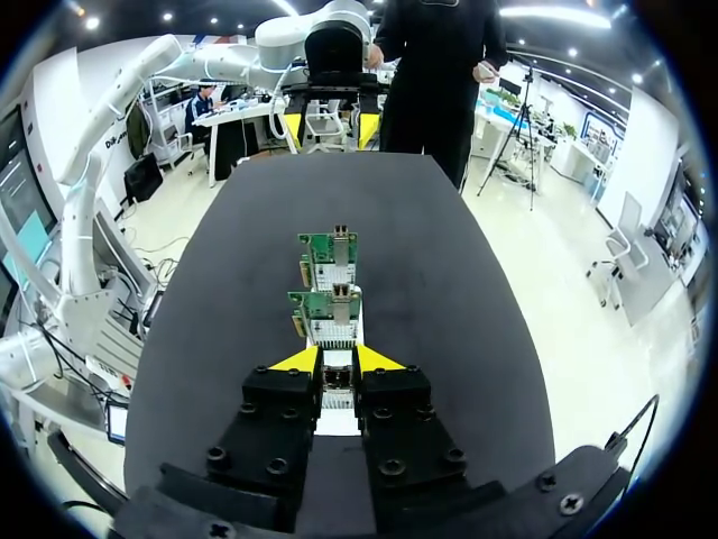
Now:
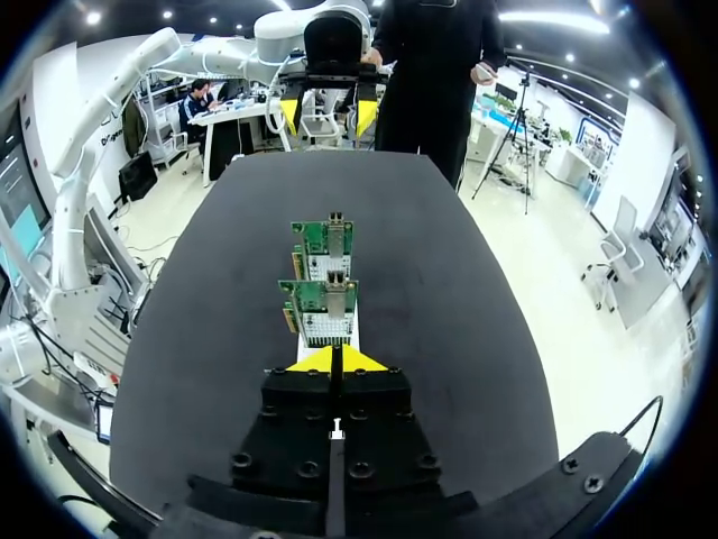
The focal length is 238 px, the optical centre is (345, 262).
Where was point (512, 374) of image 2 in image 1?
[510, 375]
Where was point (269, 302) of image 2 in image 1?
[278, 305]
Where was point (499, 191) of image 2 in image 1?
[505, 187]
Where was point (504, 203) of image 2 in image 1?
[509, 199]
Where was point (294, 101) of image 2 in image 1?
[297, 116]
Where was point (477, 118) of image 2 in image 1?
[481, 114]
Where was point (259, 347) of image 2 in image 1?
[269, 349]
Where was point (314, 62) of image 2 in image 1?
[316, 72]
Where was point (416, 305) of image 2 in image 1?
[419, 308]
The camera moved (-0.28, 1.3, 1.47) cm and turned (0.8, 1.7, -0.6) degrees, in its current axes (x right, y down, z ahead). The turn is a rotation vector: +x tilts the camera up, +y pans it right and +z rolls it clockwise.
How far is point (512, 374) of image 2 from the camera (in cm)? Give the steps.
In image 1: (510, 375)
Lens distortion: too large to triangulate
Depth ~ 24.9 cm
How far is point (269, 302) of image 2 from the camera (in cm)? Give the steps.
In image 1: (278, 305)
Lens distortion: small
Without the rotation = (278, 305) rotated by (-0.8, -1.7, 0.6) degrees = (270, 308)
Parallax in y = 308 - 302 = 6 px, too small to triangulate
Depth ~ 34.2 cm
